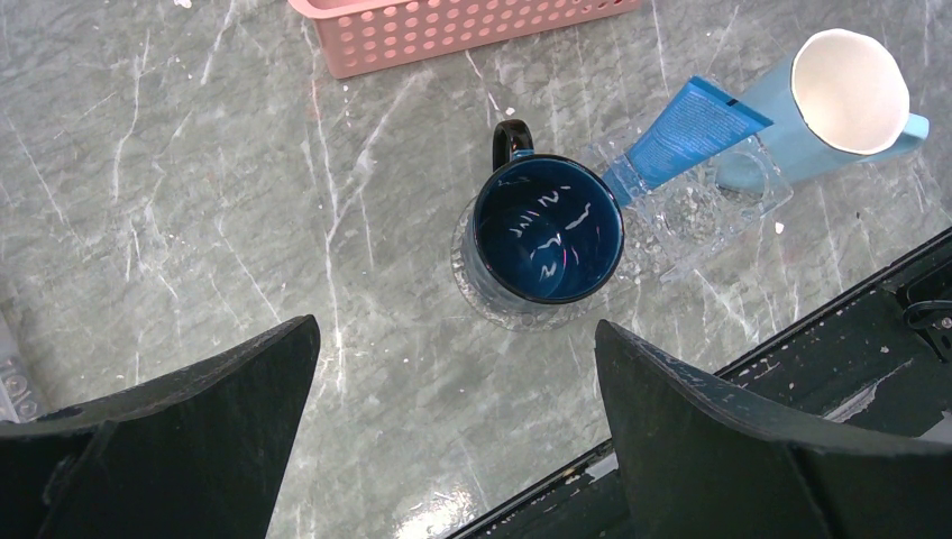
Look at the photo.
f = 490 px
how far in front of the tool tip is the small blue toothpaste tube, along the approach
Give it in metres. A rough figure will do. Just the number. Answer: 0.14
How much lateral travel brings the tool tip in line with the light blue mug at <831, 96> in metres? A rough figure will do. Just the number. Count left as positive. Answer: -0.25
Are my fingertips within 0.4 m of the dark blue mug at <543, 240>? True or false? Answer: true
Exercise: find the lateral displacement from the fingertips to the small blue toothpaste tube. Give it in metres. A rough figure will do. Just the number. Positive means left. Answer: -0.12
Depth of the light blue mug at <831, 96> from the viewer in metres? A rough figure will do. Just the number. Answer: 0.34
